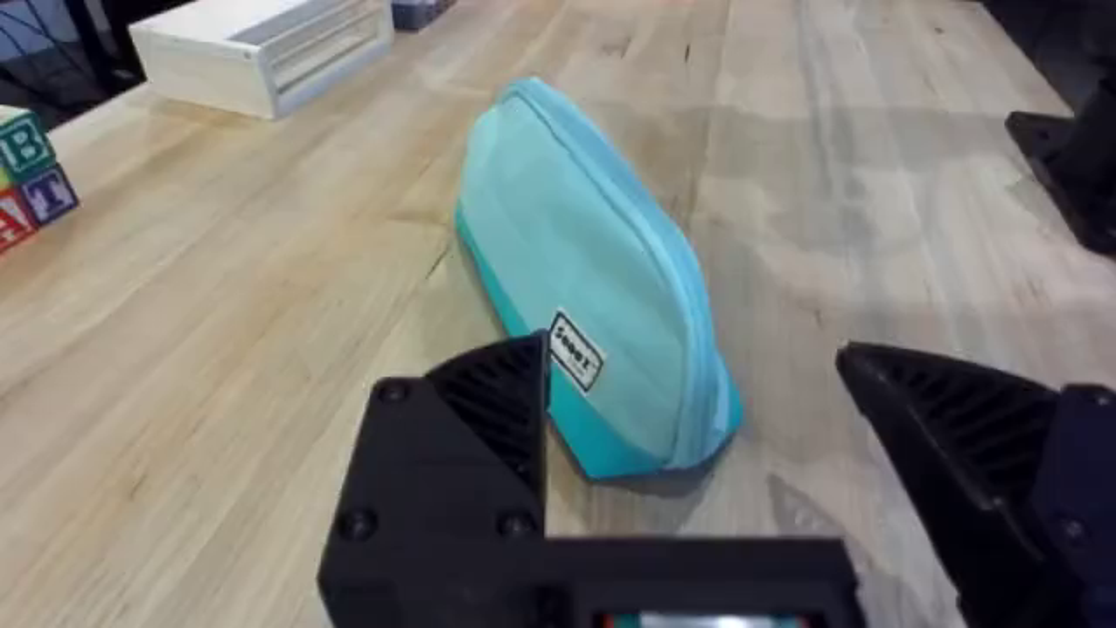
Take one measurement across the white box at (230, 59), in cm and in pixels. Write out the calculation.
True span ≈ 19.3 cm
Edge pixels: (142, 59), (370, 59)
Span in the image = 370 - 142 = 228 px
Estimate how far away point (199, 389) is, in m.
0.29
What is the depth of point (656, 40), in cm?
80.8
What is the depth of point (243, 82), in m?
0.49
